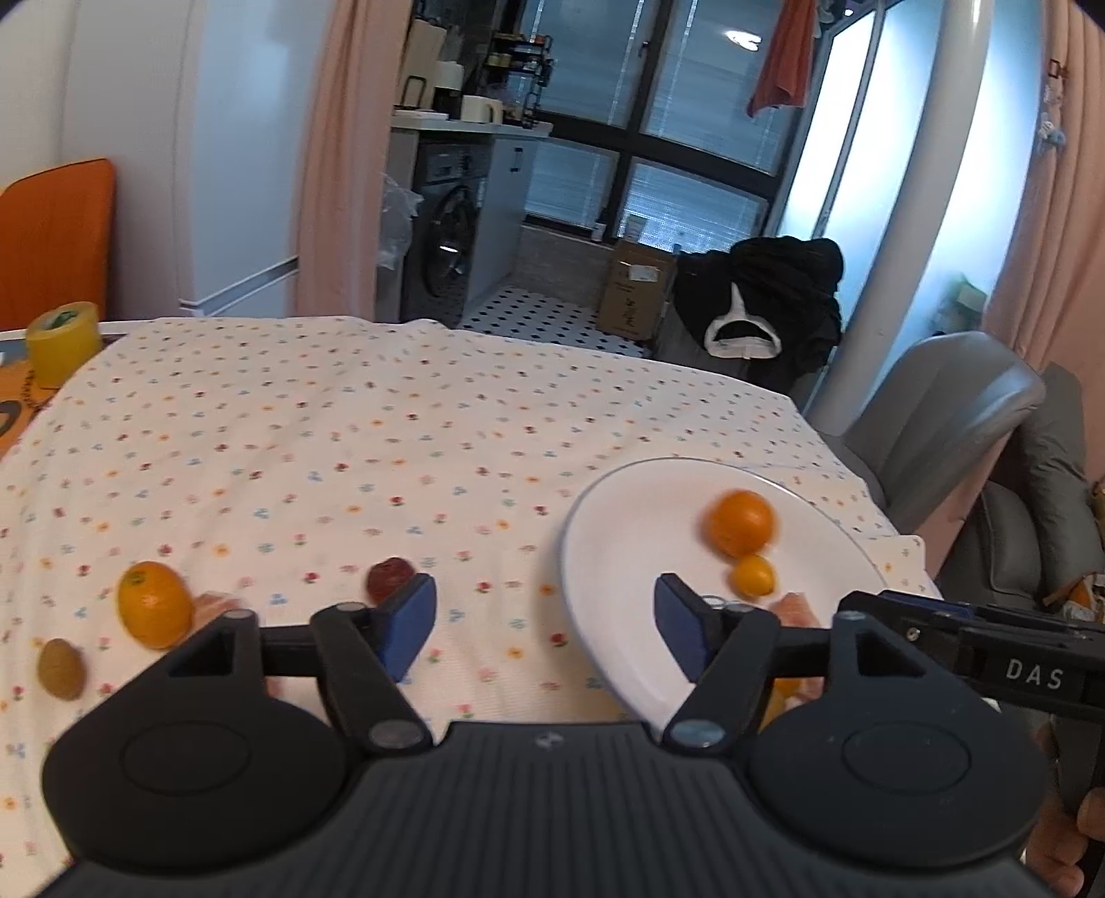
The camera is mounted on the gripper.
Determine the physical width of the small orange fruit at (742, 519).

0.042 meters

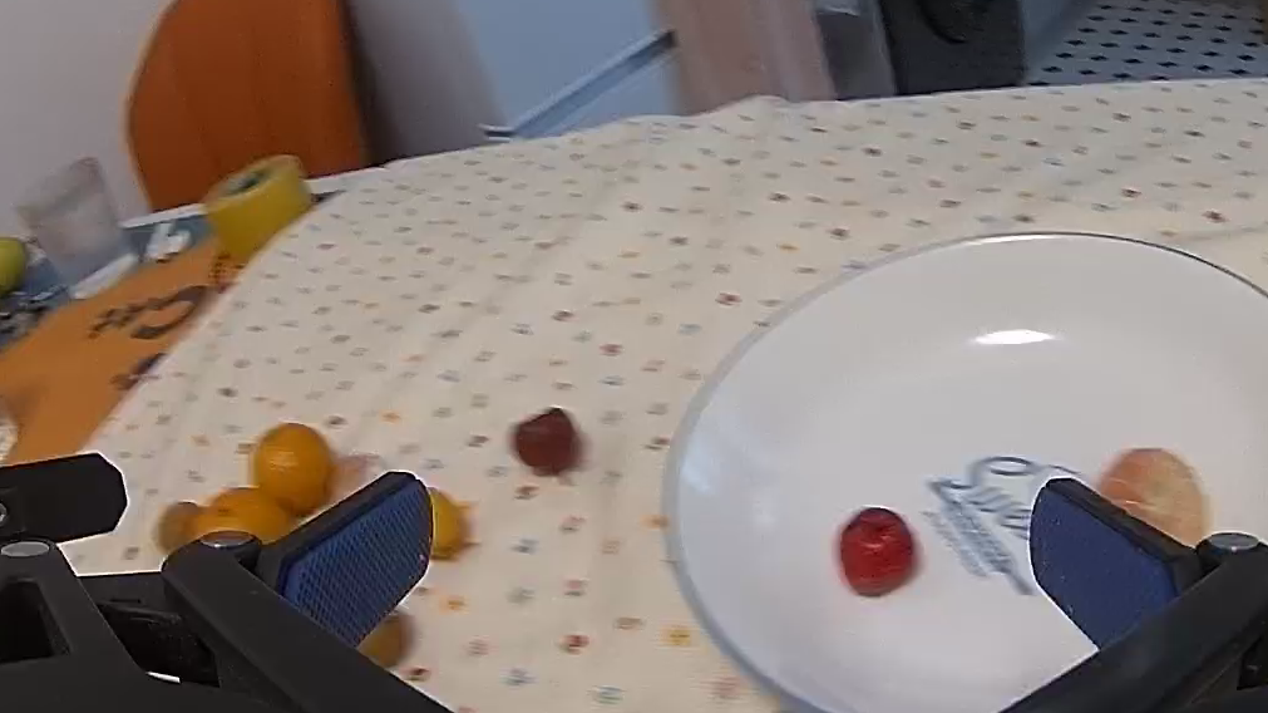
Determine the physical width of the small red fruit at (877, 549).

0.023 meters

